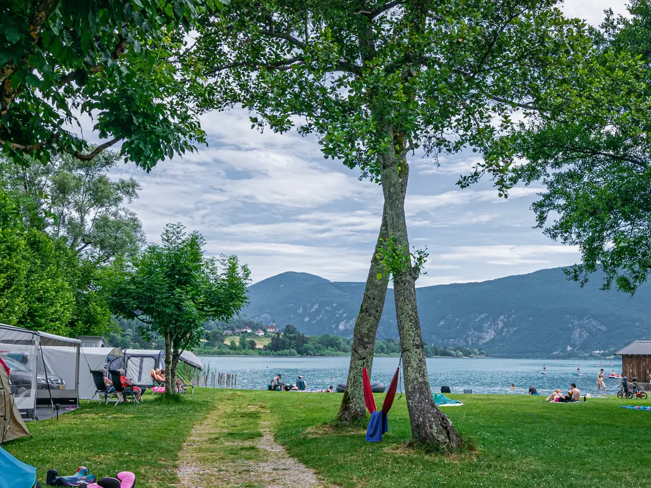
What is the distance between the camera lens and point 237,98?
51.7ft

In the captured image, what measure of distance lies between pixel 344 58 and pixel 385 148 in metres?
2.96

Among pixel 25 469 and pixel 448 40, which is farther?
pixel 448 40

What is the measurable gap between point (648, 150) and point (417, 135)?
9.31 m

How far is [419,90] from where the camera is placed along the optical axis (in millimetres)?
12101

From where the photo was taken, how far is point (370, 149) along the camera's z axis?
1210 centimetres

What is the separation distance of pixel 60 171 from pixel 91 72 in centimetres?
3269

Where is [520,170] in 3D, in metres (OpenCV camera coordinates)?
(5.32, -1.98, 16.03)

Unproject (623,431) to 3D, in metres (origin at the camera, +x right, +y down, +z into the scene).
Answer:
(7.54, 4.76, 14.68)

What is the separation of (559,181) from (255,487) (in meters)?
17.0

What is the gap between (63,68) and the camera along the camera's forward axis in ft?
18.8

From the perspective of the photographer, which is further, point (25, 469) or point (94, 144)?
point (94, 144)

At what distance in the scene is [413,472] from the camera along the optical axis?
380 inches

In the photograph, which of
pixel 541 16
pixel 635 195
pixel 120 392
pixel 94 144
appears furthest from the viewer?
pixel 94 144

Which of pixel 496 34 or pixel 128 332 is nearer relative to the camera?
pixel 496 34

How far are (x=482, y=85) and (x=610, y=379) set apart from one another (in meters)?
70.1

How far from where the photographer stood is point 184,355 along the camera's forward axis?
41.1 m

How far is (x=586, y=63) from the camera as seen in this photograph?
12.2m

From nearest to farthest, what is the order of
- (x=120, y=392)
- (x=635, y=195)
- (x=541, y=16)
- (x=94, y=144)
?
(x=541, y=16) → (x=635, y=195) → (x=120, y=392) → (x=94, y=144)

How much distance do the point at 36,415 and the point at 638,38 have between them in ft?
74.3

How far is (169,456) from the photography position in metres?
11.8

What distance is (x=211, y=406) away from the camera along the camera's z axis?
23.8 meters

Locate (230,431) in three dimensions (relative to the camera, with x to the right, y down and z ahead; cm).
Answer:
(-251, 505, 1618)
